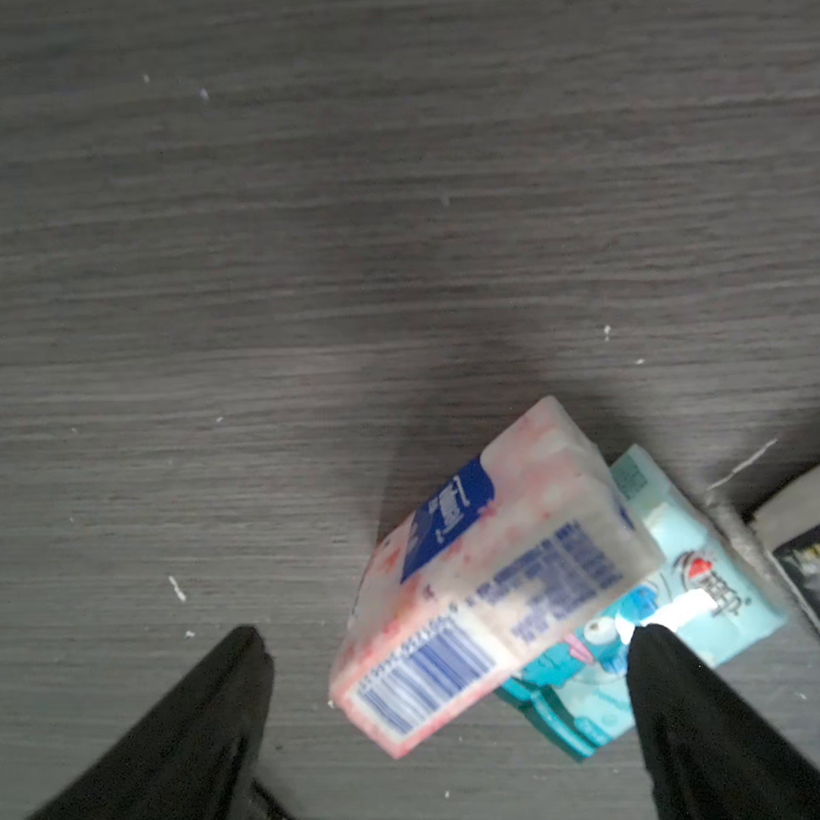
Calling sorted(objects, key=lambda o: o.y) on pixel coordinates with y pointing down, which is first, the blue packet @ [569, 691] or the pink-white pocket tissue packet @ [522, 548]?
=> the pink-white pocket tissue packet
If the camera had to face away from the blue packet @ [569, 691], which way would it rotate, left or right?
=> left
